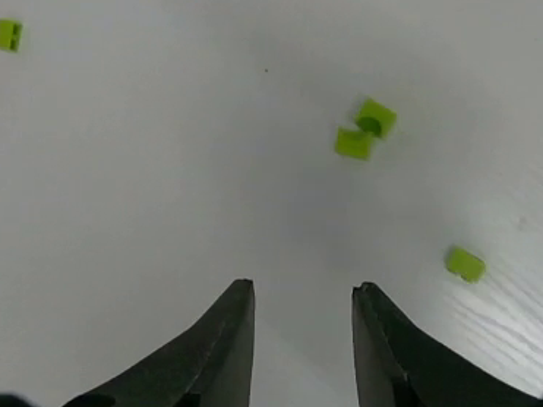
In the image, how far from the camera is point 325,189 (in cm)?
28.3

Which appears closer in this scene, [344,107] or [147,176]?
[344,107]

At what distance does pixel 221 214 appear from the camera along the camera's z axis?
29.6 centimetres

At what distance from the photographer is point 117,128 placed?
1.016 ft

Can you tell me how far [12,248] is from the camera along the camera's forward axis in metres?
0.325

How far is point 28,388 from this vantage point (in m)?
0.323

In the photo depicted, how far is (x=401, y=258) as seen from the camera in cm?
27.5

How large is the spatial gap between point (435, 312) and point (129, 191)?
16.8 centimetres

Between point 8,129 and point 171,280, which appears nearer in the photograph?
point 171,280

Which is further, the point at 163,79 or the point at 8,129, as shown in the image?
the point at 8,129

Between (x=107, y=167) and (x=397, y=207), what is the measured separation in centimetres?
15.3

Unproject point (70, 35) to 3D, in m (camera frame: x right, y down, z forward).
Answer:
(-0.107, -0.090, 0.316)

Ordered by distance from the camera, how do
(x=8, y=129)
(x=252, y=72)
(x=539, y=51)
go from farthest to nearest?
(x=8, y=129) > (x=252, y=72) > (x=539, y=51)

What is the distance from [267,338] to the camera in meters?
0.291

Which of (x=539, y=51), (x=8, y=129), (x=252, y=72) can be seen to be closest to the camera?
(x=539, y=51)

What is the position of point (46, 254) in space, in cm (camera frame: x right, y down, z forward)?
(-12.1, 2.7, 32.0)

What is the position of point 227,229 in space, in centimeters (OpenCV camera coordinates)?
(-2.2, 1.3, 29.5)

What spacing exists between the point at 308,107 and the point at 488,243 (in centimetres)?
10.9

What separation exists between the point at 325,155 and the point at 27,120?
16.5cm

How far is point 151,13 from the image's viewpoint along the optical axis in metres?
0.305

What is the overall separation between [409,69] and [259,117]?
77mm

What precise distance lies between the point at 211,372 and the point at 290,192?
0.203m

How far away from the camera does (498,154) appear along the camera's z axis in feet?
0.865
